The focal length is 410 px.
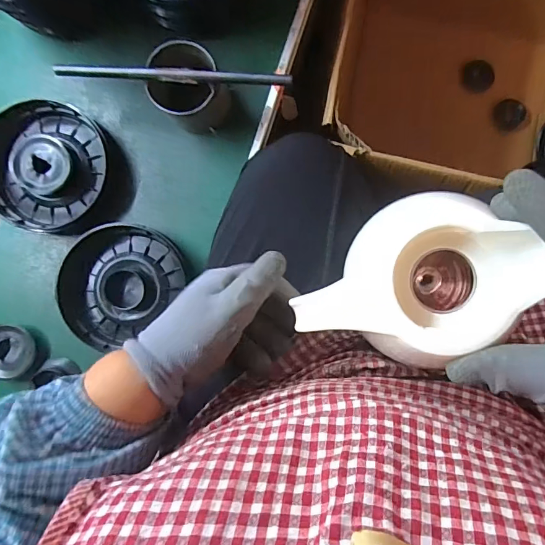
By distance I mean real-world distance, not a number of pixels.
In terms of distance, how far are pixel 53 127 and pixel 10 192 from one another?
85mm

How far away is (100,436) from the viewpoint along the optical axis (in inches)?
11.19

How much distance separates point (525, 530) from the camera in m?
0.165

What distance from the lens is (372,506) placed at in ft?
0.603

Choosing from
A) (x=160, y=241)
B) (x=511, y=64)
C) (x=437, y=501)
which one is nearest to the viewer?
(x=437, y=501)

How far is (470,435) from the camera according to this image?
0.746 ft

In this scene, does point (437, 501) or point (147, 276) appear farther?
point (147, 276)

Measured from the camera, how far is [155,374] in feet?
0.945

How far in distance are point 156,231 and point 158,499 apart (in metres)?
0.326

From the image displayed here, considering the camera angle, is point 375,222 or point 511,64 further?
point 511,64

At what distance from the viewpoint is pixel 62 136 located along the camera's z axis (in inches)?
19.66

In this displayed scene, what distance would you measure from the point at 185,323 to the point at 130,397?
0.059 metres

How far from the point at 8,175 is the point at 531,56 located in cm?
90.8

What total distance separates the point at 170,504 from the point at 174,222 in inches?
13.36

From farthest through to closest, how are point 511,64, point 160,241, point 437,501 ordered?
point 511,64
point 160,241
point 437,501

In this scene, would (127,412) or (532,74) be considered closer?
(127,412)

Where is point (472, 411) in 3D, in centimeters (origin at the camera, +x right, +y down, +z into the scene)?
(14.2, 9.9, 26.5)

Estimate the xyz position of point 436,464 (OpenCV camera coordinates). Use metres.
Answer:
(0.091, 0.106, 0.209)

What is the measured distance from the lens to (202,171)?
19.59 inches

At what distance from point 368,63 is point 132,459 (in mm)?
837

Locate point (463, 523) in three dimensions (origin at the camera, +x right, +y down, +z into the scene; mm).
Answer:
(91, 119, 175)

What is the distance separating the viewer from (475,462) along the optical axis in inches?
8.19

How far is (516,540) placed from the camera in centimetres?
16.2
